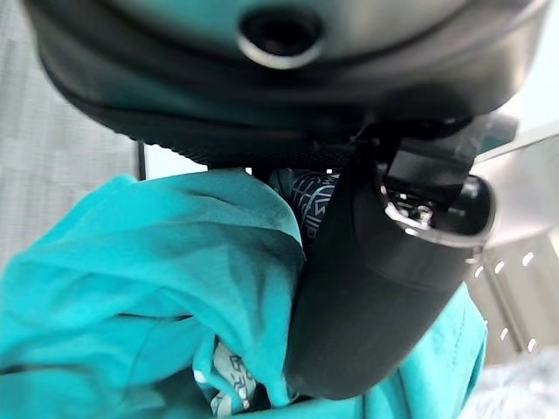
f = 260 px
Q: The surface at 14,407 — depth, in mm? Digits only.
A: 78
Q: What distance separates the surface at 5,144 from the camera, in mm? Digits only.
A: 570
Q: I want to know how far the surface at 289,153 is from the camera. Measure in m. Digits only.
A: 0.078
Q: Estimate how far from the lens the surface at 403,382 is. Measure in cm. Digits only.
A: 9.2
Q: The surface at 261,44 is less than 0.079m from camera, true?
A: Yes
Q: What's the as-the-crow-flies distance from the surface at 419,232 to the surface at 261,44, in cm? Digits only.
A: 4.6
